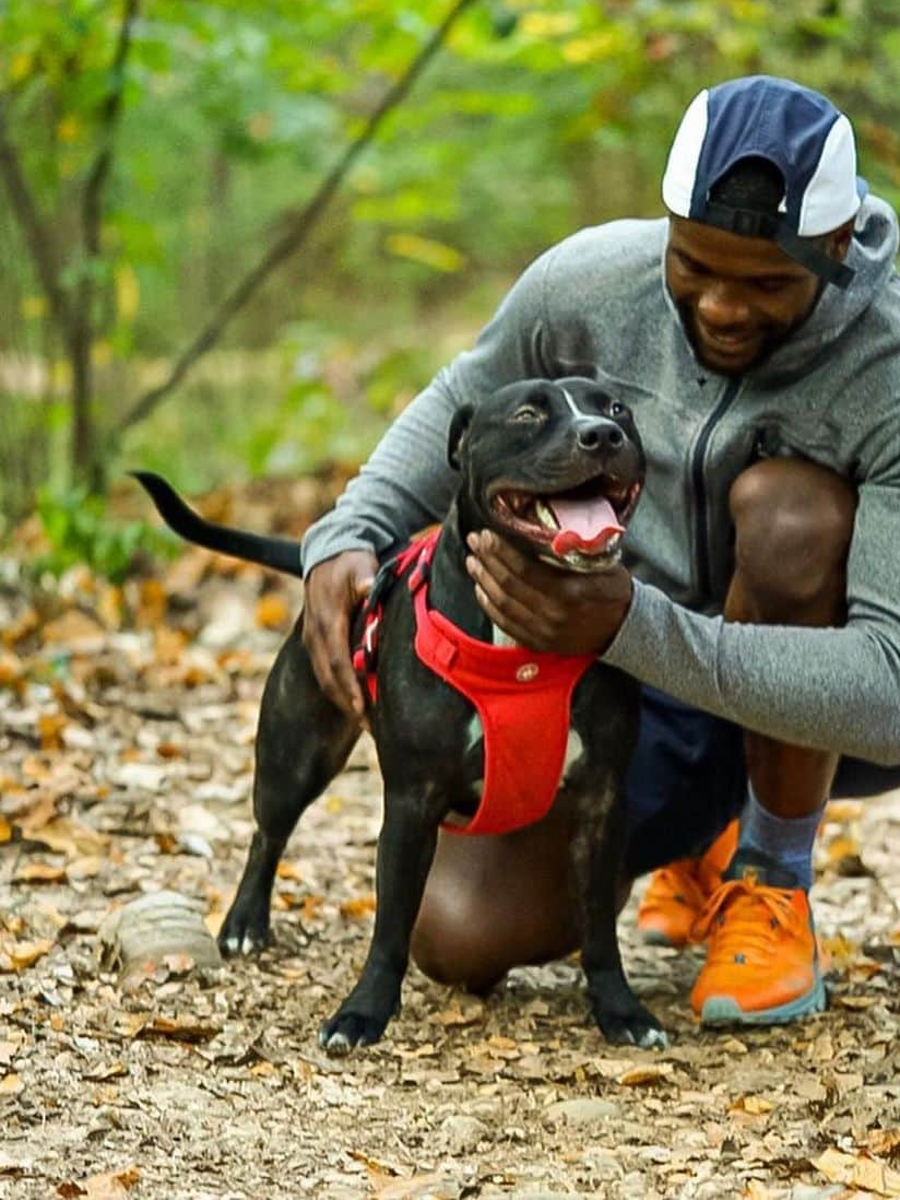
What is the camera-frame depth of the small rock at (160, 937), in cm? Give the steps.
Edge pixels: (100, 938), (215, 939)
Physical span across the line of sight ≈ 21.7 cm
Span in pixels = sqrt((215 - 100)^2 + (939 - 938)^2) = 115 px
Focal length ≈ 1900 px
Distance from the camera = focal length * physical span / span in pixels = 1900 * 21.7 / 115 = 358.5 cm
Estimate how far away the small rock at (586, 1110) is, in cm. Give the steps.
Edge pixels: (546, 1115), (617, 1108)
Physical span across the line of sight ≈ 11.3 cm
Span in pixels = sqrt((617 - 546)^2 + (1115 - 1108)^2) = 71 px
Distance from the camera = focal length * physical span / span in pixels = 1900 * 11.3 / 71 = 302.4 cm
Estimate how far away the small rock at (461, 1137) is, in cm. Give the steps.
Edge pixels: (440, 1133), (486, 1133)
Physical span across the line of sight ≈ 7.2 cm
Span in pixels = 486 - 440 = 46 px
Distance from the camera = focal length * physical span / span in pixels = 1900 * 7.2 / 46 = 297.4 cm
